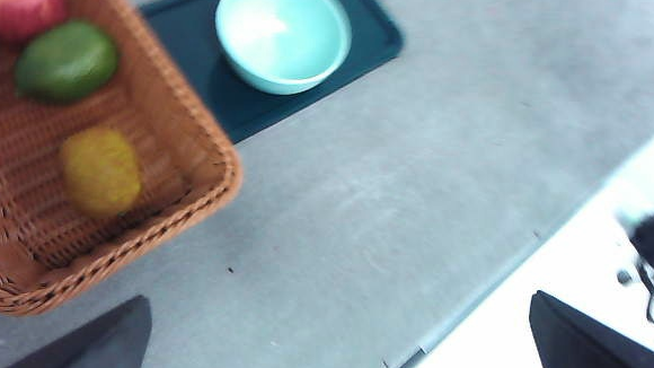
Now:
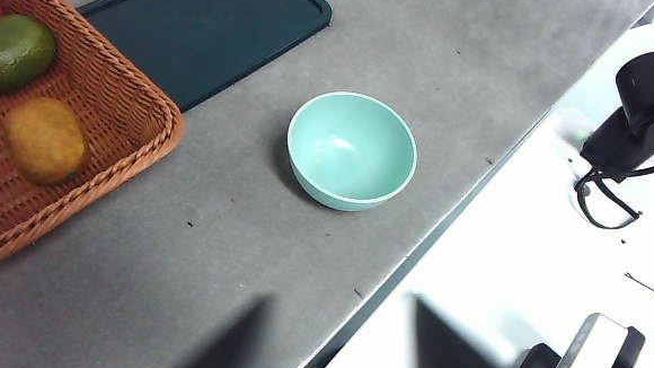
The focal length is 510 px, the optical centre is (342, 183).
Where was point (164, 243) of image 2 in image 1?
[203, 288]
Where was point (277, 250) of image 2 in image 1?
[313, 308]
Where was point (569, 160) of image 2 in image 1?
[618, 244]
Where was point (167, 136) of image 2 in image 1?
[225, 189]
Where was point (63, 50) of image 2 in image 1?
[125, 65]
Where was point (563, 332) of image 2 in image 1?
out of view
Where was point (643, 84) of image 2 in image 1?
out of view
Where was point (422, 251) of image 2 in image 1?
[455, 326]
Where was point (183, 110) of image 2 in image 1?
[237, 141]
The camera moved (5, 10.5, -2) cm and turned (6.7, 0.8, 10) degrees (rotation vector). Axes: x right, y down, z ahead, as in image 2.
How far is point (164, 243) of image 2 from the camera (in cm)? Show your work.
Match in image 1: (203, 288)
Lens distortion: small
Without the rotation = (203, 288) rotated by (-6.7, -0.8, -10) degrees = (217, 377)
Parallax in y = 377 - 243 = 134 px
Pixels from centre = 377 - 183 = 194 px
Depth = (focal length * move down - pixels from centre * move ahead) / parallax = (510 * 10.5 - 194 * (-2)) / 134 = (5355 - (-388)) / 134 = 5743 / 134 = 42.9 cm
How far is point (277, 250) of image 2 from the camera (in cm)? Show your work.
Match in image 1: (313, 308)
Lens distortion: small
Without the rotation = (313, 308) rotated by (-6.7, -0.8, -10) degrees = (333, 377)
Parallax in y = 377 - 250 = 127 px
Pixels from centre = 377 - 183 = 194 px
Depth = (focal length * move down - pixels from centre * move ahead) / parallax = (510 * 10.5 - 194 * (-2)) / 127 = (5355 - (-388)) / 127 = 5743 / 127 = 45.2 cm
